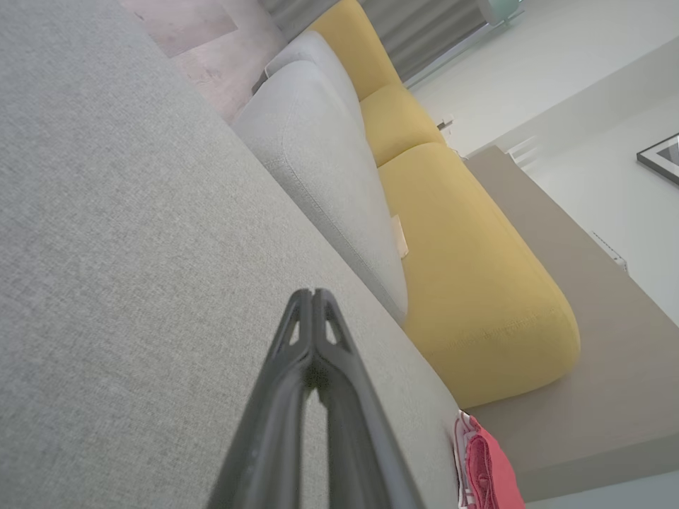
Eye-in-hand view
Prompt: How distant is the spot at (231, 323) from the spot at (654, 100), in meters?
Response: About 2.449 meters

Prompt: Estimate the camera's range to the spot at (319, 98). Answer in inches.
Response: About 42.3 inches

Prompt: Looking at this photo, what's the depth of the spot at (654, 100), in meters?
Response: About 1.822 meters

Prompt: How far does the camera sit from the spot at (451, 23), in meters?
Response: About 3.325 meters

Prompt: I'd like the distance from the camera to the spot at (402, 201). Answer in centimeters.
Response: About 140.5 centimeters

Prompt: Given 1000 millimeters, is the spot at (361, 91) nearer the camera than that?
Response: No

